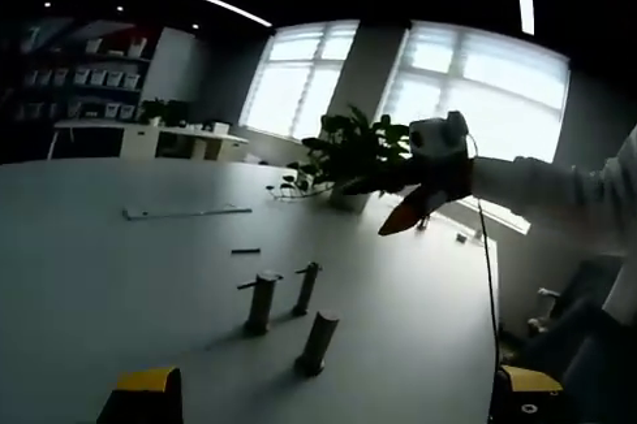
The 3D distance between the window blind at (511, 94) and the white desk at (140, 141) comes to 142.6 inches.
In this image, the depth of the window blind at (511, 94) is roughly 72.2 inches.
